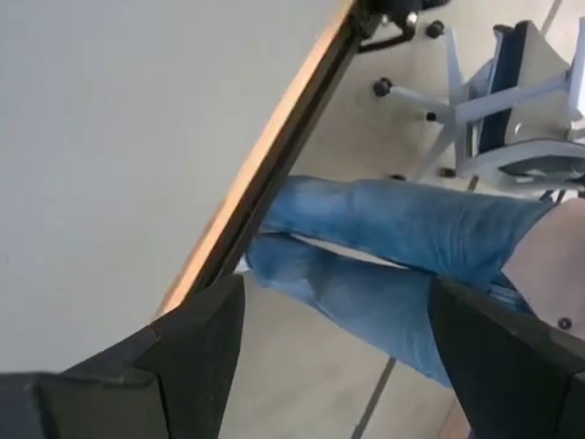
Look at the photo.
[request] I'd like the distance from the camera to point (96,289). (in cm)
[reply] 18.8 cm.
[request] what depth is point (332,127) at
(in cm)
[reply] 131.4 cm.
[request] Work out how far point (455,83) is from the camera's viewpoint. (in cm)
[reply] 148.4 cm.
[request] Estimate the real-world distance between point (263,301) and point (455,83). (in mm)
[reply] 1078 mm.
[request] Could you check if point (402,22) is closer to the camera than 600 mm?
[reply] Yes.
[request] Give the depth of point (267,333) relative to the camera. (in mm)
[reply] 1318 mm.
